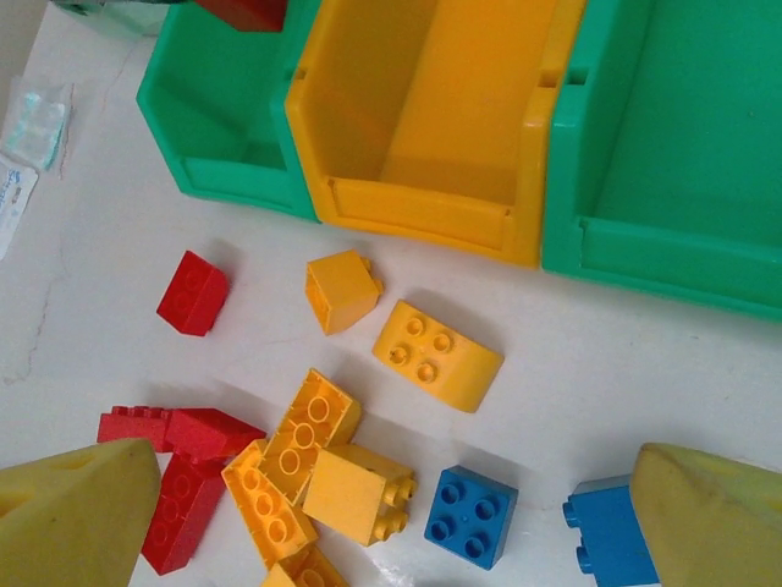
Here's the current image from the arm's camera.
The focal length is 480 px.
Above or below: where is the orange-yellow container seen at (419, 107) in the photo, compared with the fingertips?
above
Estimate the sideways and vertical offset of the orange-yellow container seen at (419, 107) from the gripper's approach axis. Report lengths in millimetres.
14 mm right / 44 mm up
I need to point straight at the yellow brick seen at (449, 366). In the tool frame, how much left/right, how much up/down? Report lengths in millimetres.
26 mm right / 59 mm down
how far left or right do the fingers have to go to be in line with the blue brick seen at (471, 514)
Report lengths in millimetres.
33 mm right
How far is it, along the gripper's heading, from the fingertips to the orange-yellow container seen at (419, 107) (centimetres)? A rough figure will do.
around 23 cm
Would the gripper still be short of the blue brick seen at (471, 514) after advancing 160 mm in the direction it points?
no
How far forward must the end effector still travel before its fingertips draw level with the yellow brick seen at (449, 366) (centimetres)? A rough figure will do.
around 12 cm
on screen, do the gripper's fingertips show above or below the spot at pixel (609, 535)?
above
